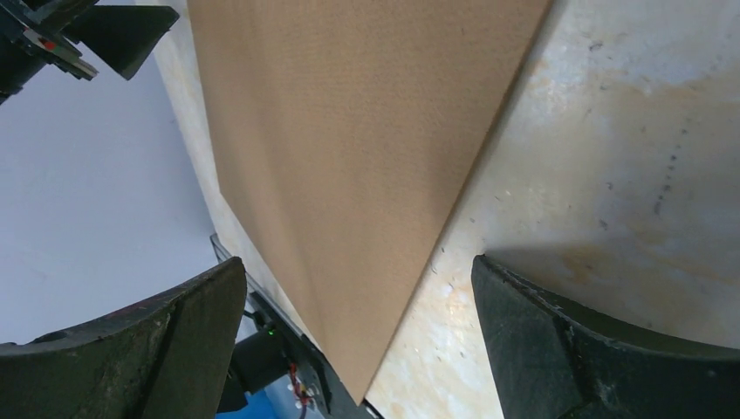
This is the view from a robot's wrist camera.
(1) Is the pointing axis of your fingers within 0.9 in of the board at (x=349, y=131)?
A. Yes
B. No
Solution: A.
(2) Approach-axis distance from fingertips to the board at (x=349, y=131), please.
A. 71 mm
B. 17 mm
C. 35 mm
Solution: A.
